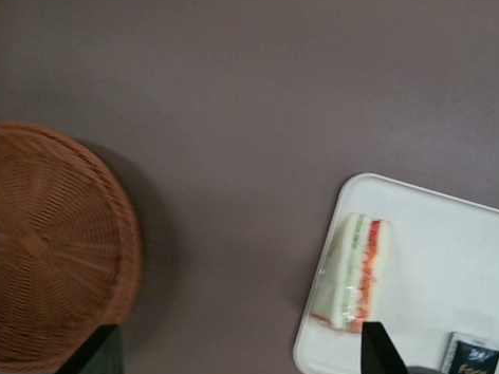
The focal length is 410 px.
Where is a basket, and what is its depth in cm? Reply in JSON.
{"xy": [49, 242], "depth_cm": 50.2}
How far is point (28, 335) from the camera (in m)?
0.51
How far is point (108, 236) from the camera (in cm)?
49.9
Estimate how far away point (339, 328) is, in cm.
50.8
